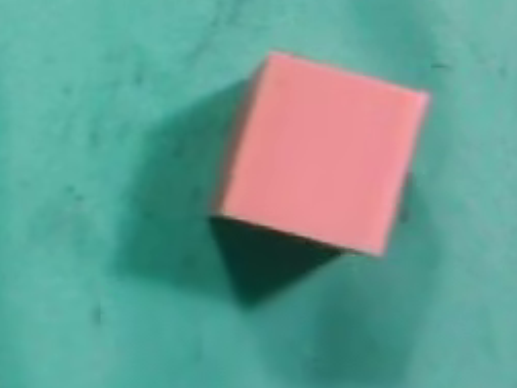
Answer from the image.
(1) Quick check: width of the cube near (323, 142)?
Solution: 3.1 centimetres
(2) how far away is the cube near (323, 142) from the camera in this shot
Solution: 18.0 centimetres
